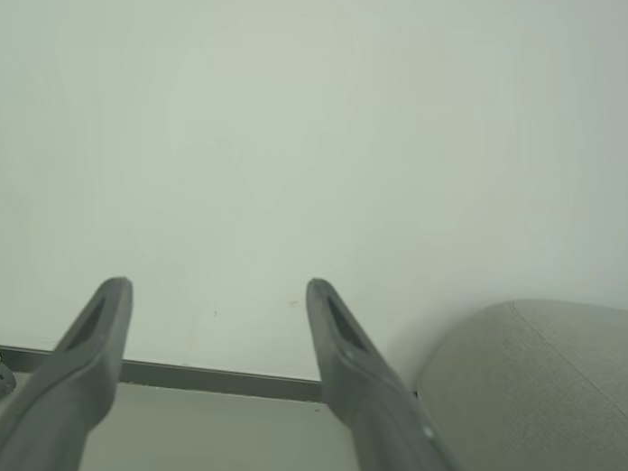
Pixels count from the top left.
1. From where this photo was taken, how far away is point (399, 452) in millimeters?
Roughly 79 mm from the viewpoint.
2. Distance of point (458, 126) from the lens in millimeters?
It's 643 mm away.
3. Hey, which is nearer the camera, point (531, 215) or point (513, 399)?
Point (513, 399) is the nearer one.
4. Estimate the camera's range to point (51, 177). (in millimeters)
It's roughly 518 mm from the lens.
5. So how far is point (599, 77) from point (513, 399) in millimeters?
432 mm
6. how far away is point (599, 77) from the camera in this shot
(in millimeters)
I'd estimate 660 mm.
7. distance point (531, 215) and point (51, 177)
(in millimeters)
Approximately 688 mm.
